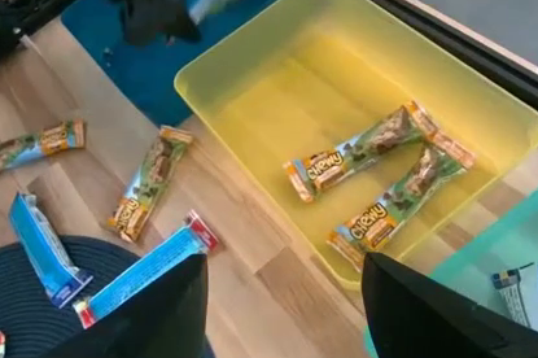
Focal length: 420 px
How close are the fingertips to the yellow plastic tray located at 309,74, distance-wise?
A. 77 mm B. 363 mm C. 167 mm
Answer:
B.
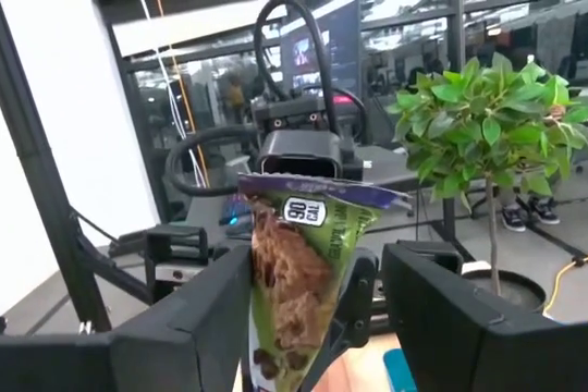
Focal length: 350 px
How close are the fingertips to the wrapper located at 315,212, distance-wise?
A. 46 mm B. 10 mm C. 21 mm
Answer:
C.
